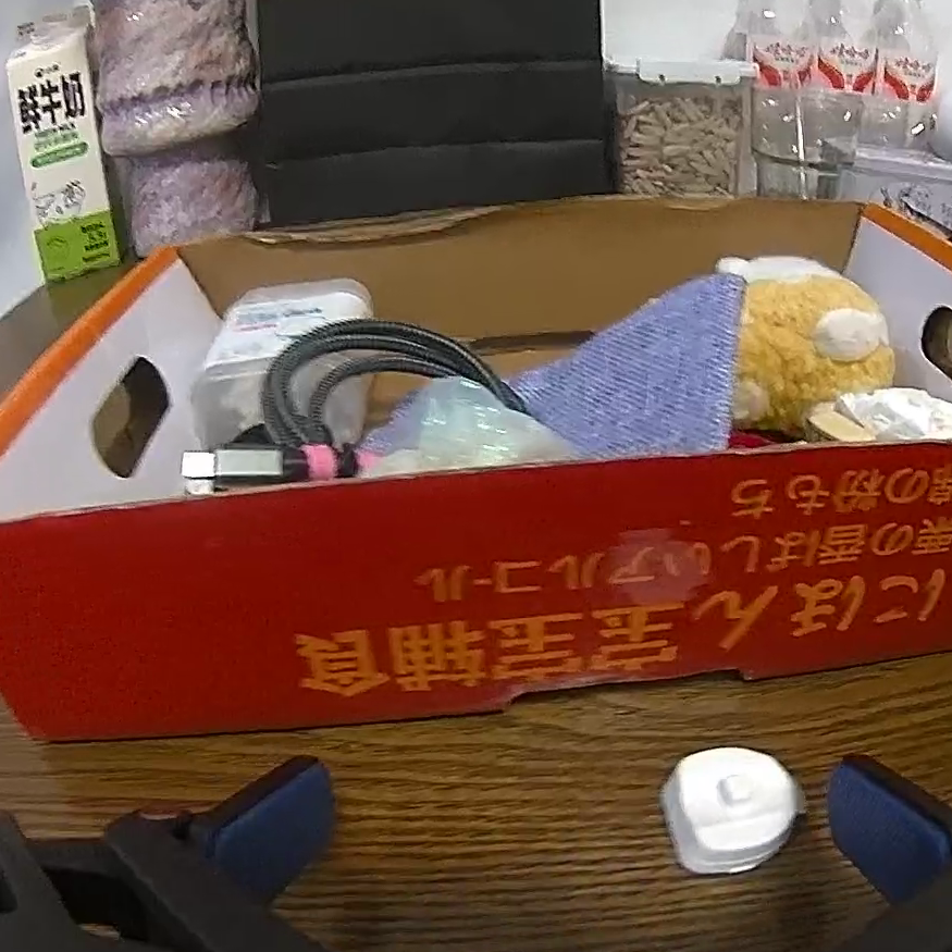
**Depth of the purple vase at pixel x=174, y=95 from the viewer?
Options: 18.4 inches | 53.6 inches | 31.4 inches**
18.4 inches

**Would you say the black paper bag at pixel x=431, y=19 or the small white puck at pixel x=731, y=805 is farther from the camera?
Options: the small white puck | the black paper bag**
the black paper bag

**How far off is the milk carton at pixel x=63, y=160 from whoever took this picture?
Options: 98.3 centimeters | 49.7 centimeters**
49.7 centimeters

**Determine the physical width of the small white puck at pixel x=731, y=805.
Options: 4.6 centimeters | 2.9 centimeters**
2.9 centimeters

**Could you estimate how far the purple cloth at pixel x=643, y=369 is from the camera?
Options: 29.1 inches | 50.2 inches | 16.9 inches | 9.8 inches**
9.8 inches

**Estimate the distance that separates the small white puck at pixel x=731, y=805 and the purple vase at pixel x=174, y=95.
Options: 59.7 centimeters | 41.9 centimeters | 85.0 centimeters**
59.7 centimeters

